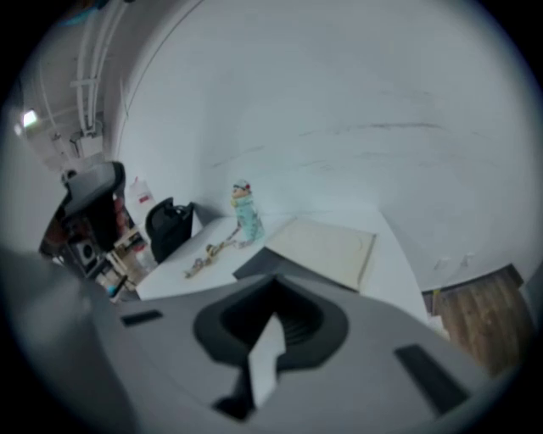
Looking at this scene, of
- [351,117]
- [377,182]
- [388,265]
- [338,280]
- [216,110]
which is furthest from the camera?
[216,110]

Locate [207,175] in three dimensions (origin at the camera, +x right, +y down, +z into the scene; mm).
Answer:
(-395, -220, 687)

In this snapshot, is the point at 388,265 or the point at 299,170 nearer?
the point at 388,265

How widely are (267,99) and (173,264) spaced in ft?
2.554

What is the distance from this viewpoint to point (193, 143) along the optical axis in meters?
0.603

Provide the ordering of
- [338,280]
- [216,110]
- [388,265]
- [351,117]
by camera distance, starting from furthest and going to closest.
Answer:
[216,110], [351,117], [388,265], [338,280]

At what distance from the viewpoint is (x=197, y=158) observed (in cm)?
64.7

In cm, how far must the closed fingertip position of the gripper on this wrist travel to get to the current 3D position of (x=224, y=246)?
44.0

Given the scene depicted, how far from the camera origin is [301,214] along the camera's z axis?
583 mm

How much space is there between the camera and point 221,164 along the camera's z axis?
611 millimetres

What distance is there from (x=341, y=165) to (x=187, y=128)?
809 mm

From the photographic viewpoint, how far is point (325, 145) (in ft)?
1.328

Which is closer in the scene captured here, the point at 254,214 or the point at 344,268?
the point at 344,268

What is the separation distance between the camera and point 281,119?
41.1 centimetres

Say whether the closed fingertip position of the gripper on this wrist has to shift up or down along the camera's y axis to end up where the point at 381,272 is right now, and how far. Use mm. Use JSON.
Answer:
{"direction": "down", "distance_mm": 81}

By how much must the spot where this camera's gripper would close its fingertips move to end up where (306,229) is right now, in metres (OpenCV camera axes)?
(0.095, -0.009, 0.233)

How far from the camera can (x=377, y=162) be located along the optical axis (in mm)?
357

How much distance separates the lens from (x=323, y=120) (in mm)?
363

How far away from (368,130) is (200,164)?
32.31 inches

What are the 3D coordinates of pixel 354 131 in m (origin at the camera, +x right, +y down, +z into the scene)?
(0.266, -0.272, 0.342)

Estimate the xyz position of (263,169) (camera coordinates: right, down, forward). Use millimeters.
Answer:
(-48, -194, 543)

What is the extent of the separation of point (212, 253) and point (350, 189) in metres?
0.589

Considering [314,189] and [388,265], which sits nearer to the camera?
[388,265]

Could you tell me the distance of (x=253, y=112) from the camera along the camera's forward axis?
0.426 meters

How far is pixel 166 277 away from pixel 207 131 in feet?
2.265

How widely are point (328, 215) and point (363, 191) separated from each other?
168mm

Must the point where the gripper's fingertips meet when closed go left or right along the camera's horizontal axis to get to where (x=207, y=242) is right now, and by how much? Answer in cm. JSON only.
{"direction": "left", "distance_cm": 31.5}
